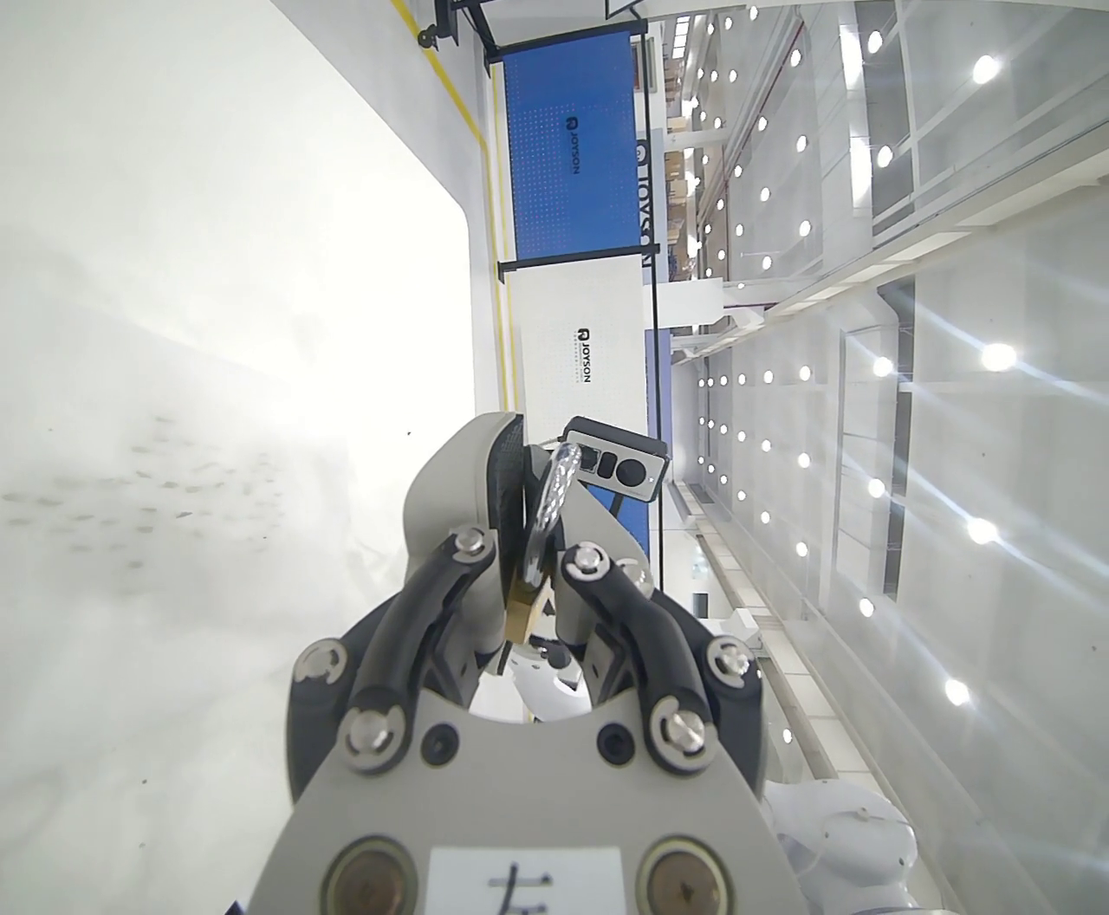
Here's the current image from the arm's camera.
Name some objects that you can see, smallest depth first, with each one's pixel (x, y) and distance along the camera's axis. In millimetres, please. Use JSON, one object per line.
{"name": "blue partition panel", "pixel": [571, 113], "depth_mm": 2689}
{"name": "white partition panel", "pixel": [580, 323], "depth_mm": 2931}
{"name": "white partition panel", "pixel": [701, 301], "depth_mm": 4763}

